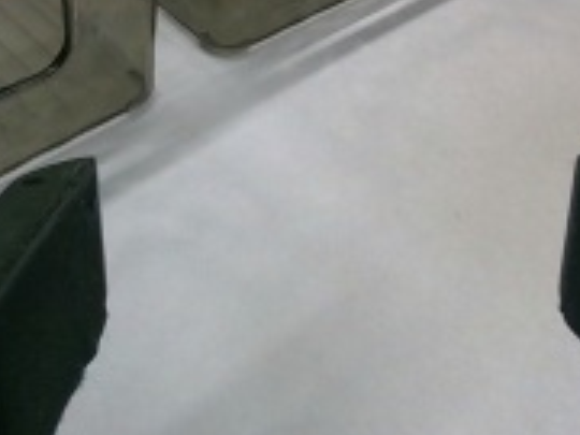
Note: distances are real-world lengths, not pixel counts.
Prompt: The spot at (462,314) and the spot at (323,407): distance? No need to be exact. Tell me briefly.
Response: Around 0.05m.

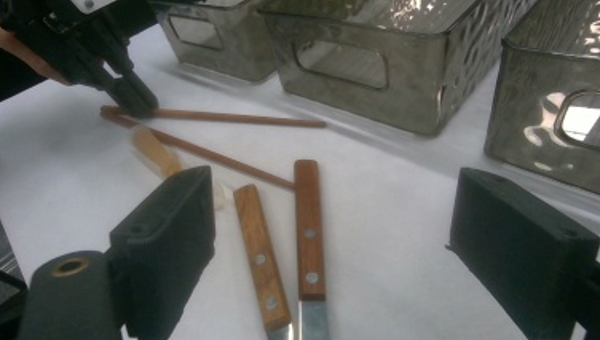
Prompt: The spot at (450,260) and the spot at (493,39): distance? No need to be exact. Tell me briefly.
Response: Around 0.17m.

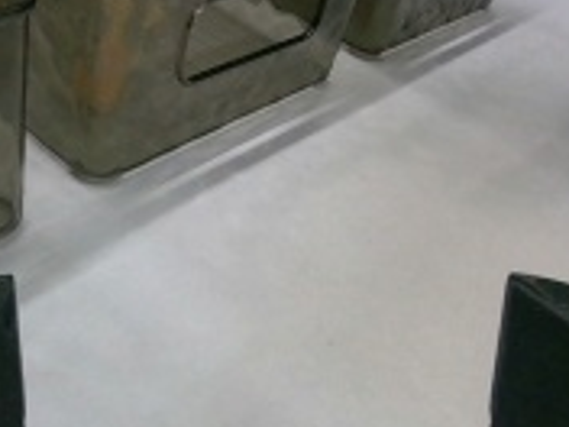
Prompt: The spot at (463,79) and the spot at (179,179): distance? No need to be exact. Tell me briefly.
Response: Around 0.19m.

